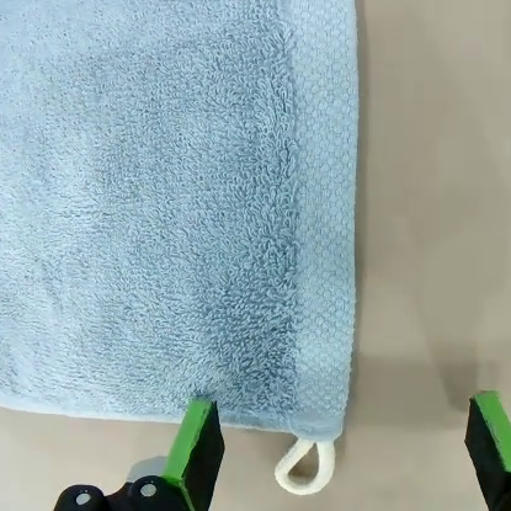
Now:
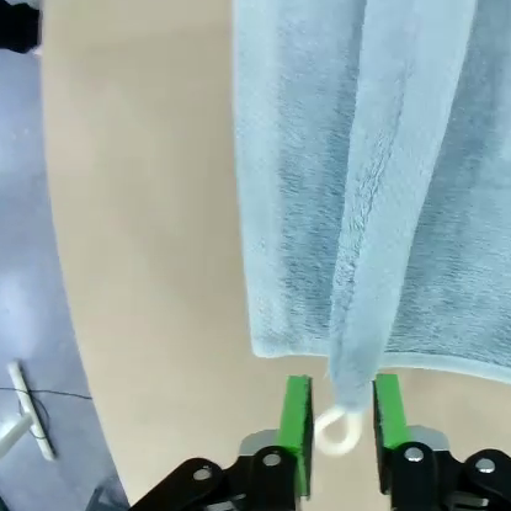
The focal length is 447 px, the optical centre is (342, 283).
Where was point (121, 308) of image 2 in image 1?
out of view
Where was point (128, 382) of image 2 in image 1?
out of view
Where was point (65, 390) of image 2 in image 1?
out of view
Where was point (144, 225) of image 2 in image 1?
out of view
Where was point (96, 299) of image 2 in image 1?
out of view
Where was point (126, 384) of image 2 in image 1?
out of view
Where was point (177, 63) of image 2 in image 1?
out of view
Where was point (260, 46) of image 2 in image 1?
out of view
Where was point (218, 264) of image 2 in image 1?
out of view
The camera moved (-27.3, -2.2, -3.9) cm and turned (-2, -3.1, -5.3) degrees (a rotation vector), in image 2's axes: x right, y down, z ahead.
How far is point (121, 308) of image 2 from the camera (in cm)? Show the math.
Match in image 1: out of view, so can't triangulate
Depth ≈ 21.7 cm
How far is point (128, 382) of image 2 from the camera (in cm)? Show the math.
Match in image 1: out of view, so can't triangulate
Depth ≈ 23.6 cm
